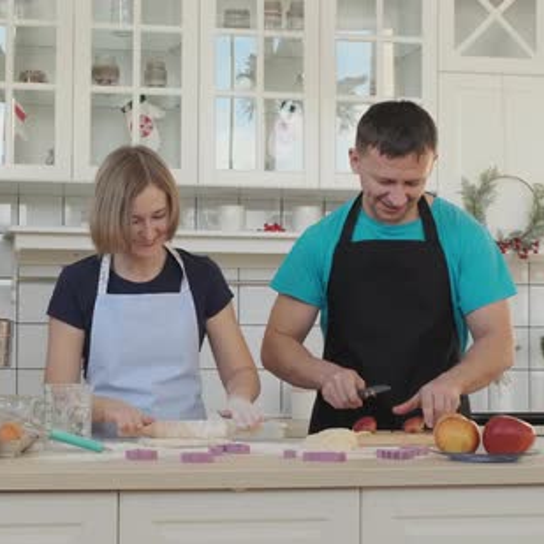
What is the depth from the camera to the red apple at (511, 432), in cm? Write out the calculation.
Edges: (481, 435), (535, 435)
Real size parallel to the image plane ≈ 7.7 cm
Size in the image = 535 - 481 = 54 px
Focal length ≈ 1330 px
Distance from the camera = focal length · real size / size in the image = 1330 · 7.7 / 54 = 189.6 cm
